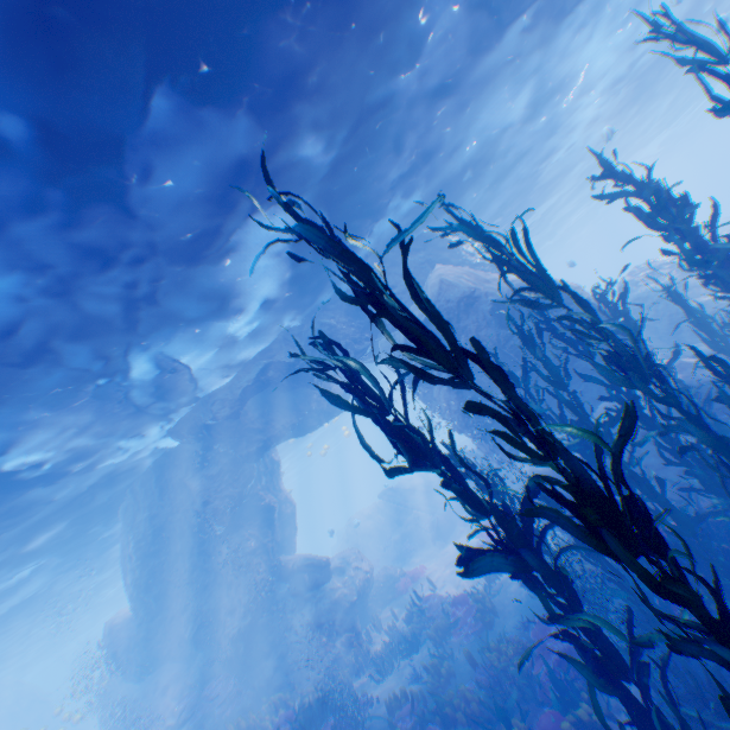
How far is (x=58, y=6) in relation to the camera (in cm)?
461

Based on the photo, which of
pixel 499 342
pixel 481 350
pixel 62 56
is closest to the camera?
pixel 481 350

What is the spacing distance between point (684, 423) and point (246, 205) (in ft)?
30.7

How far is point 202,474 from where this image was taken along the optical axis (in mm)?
17993

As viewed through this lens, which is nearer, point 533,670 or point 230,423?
point 533,670

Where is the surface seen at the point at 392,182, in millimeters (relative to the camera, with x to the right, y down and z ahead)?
(899, -5990, 12429)

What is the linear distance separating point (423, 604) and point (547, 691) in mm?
6913

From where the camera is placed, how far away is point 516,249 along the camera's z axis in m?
5.39

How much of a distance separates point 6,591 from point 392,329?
23.9 m

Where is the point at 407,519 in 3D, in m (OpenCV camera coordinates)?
(3.34, 12.03, 29.62)

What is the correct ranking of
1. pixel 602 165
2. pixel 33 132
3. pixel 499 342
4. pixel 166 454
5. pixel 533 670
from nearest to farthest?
pixel 33 132, pixel 602 165, pixel 533 670, pixel 499 342, pixel 166 454

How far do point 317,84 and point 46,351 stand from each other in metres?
8.39

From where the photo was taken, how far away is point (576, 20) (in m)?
11.9

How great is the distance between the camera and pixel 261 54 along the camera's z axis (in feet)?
21.5

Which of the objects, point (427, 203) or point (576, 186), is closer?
point (427, 203)

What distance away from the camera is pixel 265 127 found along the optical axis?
7.76 m

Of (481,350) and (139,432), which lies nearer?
(481,350)

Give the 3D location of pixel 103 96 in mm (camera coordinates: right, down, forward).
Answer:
(-3838, -3945, 5611)

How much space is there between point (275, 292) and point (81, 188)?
7.05 metres

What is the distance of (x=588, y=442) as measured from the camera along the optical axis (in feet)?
23.1

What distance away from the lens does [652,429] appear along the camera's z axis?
7.10 meters

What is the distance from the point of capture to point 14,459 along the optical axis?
11.3m

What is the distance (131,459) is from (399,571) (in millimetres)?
14532
